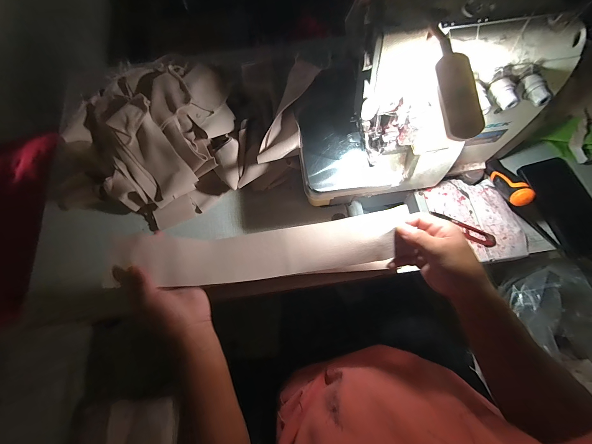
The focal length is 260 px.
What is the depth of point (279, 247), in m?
0.306
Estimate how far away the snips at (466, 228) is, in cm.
41.9
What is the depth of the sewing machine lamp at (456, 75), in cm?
23.6
